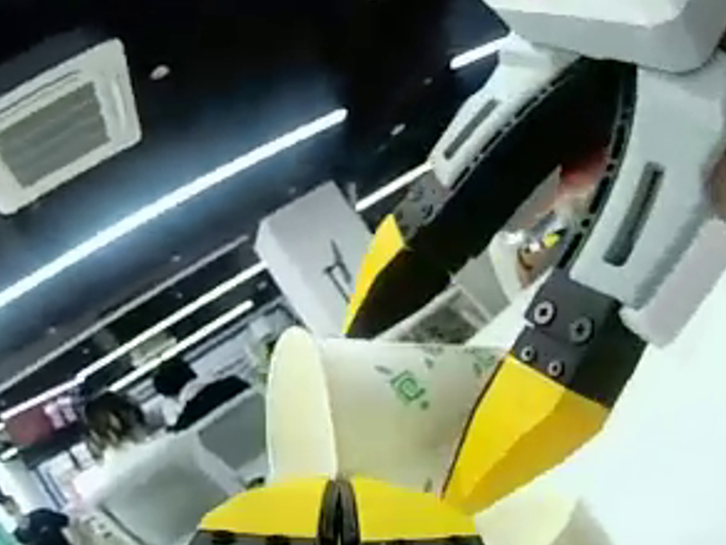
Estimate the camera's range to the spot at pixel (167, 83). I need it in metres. 2.73 m
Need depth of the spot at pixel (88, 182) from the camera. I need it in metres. 3.10 m
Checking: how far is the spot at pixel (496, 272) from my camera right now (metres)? 1.90 m
